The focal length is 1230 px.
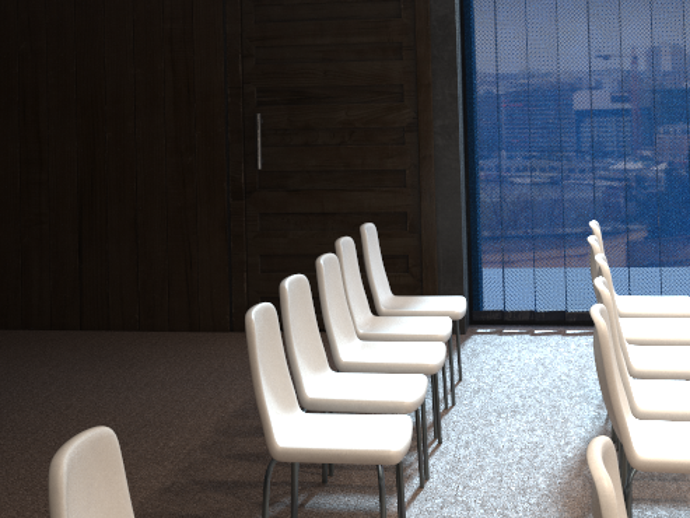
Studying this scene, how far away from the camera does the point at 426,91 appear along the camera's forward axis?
8.05 metres

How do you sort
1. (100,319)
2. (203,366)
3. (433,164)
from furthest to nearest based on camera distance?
(100,319), (433,164), (203,366)

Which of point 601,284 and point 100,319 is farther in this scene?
point 100,319

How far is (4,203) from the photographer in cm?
870

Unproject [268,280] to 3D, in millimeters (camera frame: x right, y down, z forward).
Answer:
(-520, 136, 8467)

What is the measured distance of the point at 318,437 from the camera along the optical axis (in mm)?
4450

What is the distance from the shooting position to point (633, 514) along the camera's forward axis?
4954mm

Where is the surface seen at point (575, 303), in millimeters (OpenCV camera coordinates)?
(1526, 279, 8301)

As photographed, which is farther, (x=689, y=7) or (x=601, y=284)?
(x=689, y=7)

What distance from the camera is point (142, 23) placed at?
8.33 meters

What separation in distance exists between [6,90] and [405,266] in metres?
3.05

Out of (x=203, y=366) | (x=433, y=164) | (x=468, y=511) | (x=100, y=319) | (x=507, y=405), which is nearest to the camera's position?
(x=468, y=511)

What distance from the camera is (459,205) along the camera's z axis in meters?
8.14

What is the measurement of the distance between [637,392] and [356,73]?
3.83 m

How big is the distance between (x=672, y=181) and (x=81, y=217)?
4.01 metres

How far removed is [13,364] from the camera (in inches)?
306

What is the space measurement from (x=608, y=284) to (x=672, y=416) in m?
0.77

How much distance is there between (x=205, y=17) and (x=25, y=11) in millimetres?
1313

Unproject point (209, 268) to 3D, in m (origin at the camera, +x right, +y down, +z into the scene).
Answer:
(-0.92, 0.05, 8.49)

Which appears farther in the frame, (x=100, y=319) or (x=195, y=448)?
(x=100, y=319)

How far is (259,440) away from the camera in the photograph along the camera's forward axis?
6.05 m

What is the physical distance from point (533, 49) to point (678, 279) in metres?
1.76

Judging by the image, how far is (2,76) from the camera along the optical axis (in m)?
8.57
